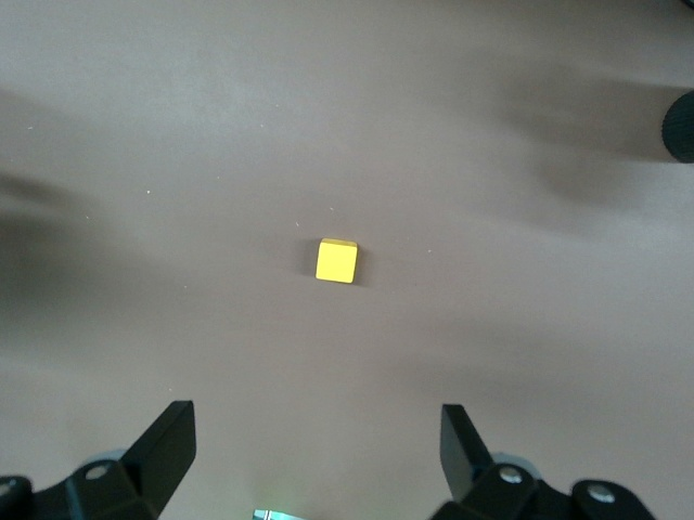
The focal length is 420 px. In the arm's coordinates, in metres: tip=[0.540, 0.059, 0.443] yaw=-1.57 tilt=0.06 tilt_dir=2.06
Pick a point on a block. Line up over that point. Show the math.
Block: pixel (337, 262)
Where the gripper would land: (355, 263)
Offset right in the image ≈ -0.024 m
Offset up in the image ≈ 0.000 m
Image right, in the arm's axes = (cos(yaw), sin(yaw)) = (cos(-1.57), sin(-1.57)) = (0.001, -1.000)
Image up, in the arm's axes = (-sin(yaw), cos(yaw)) = (1.000, 0.001)
Move = offset right · image right + offset up · image up = -0.024 · (0.001, -1.000) + 0.000 · (1.000, 0.001) = (0.000, 0.024) m
New position = tip + move = (0.540, 0.059) + (0.000, 0.024) = (0.540, 0.083) m
Length of the move = √(0.000² + 0.024²) = 0.024 m
Lined up before moving (within 0.02 m)? 0.024 ≥ 0.02, so no
